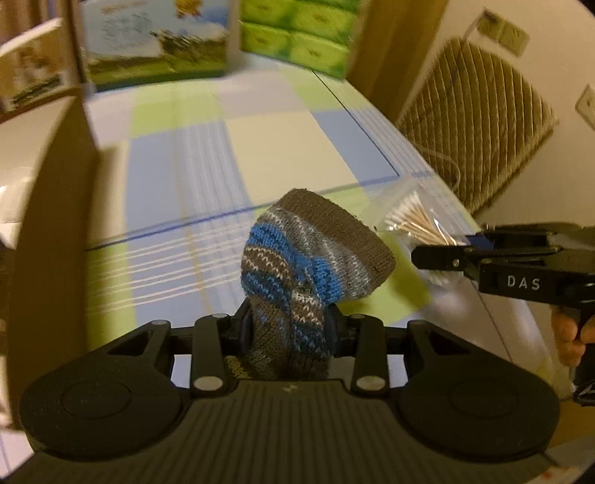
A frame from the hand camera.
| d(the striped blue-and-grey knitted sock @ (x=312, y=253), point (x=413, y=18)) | 35.5 in |
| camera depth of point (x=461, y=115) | 26.2 in |
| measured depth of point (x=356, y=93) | 20.1 in |
